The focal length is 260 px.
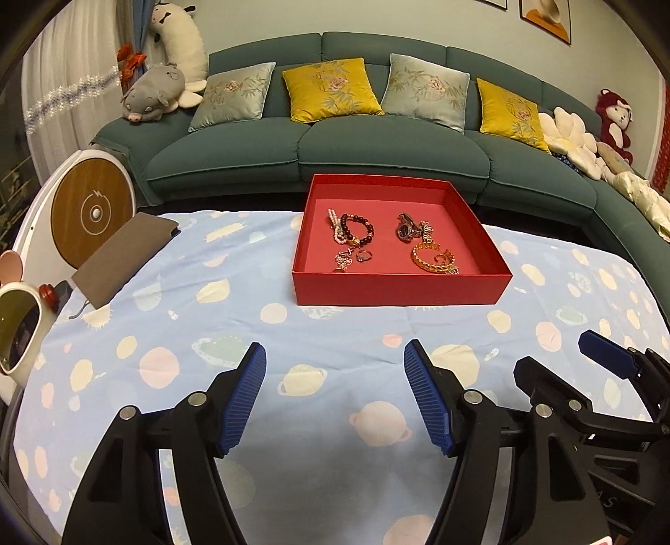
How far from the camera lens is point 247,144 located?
82.0 cm

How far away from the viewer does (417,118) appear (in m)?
1.002

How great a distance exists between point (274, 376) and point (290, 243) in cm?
19.1

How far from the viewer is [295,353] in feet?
0.787

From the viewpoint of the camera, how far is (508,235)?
0.378 m

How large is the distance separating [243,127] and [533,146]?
4.558ft

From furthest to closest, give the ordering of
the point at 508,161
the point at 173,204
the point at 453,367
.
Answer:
the point at 173,204 → the point at 508,161 → the point at 453,367

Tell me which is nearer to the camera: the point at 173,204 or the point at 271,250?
the point at 271,250

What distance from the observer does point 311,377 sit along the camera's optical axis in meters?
0.222

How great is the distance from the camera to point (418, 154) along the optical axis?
779 millimetres

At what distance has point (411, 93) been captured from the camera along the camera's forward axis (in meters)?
0.943

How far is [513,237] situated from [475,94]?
117.9cm

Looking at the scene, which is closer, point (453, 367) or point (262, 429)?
point (262, 429)

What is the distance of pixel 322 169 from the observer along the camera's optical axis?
838 millimetres

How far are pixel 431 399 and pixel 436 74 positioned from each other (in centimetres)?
138.5

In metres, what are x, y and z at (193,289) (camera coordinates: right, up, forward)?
(-0.180, -0.009, 0.292)

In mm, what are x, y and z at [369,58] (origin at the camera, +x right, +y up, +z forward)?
(180, 1196, 1005)
